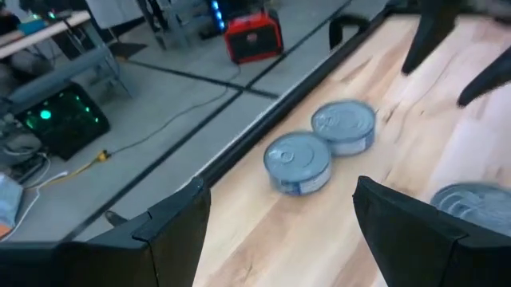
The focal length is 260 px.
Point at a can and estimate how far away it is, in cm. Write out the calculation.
Location: (297, 160)
Edges: (269, 175), (329, 151)
Apparent size = √((329 − 269)² + (175 − 151)²) = 65 px
True size ≈ 8.3 cm
Distance from the camera = focal length × true size / apparent size = 260 × 8.3 / 65 = 33.2 cm
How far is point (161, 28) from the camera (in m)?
3.555
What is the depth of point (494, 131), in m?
0.325
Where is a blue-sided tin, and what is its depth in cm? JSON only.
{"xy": [476, 202], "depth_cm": 23.8}
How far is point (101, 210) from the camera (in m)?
1.714
